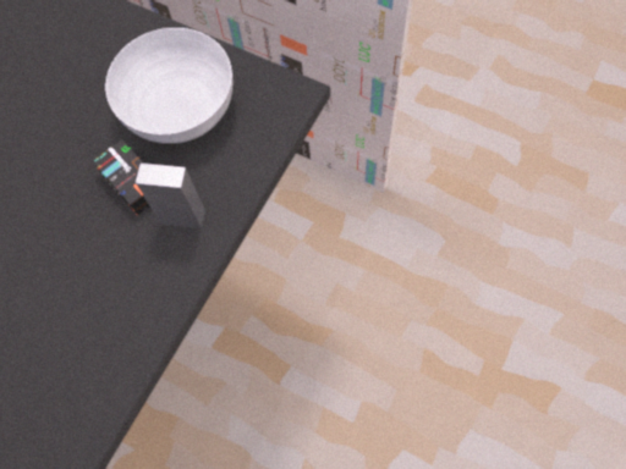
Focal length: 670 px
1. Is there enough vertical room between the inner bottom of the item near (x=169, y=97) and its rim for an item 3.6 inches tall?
no
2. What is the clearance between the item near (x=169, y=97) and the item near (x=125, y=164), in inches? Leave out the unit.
0.7
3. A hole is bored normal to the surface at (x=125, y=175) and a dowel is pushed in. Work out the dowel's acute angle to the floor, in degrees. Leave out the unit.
90
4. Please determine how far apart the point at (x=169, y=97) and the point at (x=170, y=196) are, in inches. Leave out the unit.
8.7
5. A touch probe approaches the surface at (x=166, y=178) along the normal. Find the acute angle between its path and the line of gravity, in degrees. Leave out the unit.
1
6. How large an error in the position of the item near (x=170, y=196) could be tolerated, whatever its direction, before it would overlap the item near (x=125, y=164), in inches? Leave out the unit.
0.6
